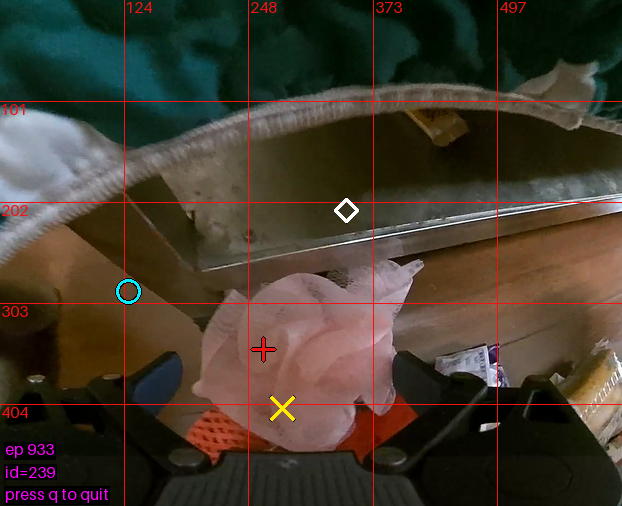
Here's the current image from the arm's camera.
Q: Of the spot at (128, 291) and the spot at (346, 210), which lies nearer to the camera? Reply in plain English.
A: Going with the spot at (346, 210).
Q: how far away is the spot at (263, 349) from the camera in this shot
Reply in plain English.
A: 5.9 in.
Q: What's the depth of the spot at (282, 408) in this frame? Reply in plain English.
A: It's about 5.4 in away.
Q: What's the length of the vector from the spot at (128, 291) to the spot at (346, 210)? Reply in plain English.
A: approx 8.8 in
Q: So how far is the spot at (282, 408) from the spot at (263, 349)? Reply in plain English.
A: Estimated: 1.1 in.
